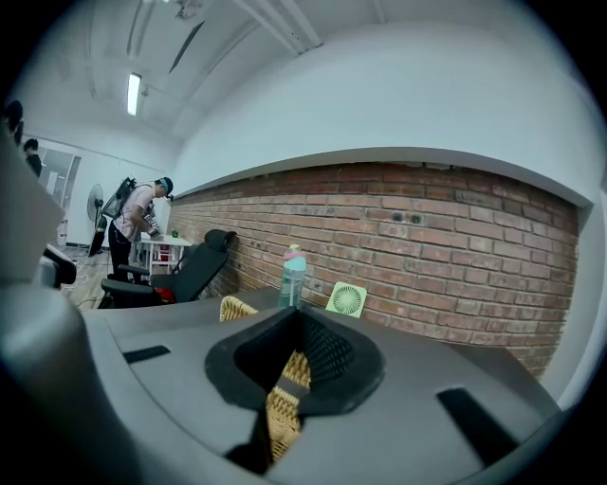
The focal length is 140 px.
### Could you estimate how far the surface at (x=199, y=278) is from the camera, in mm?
750 mm

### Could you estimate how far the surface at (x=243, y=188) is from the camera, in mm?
1050 mm

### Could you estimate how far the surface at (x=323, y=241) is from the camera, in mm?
664 mm

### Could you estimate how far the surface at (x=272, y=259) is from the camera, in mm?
814 mm

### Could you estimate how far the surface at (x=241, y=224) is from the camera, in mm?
1011 mm

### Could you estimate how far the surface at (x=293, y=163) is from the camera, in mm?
683 mm

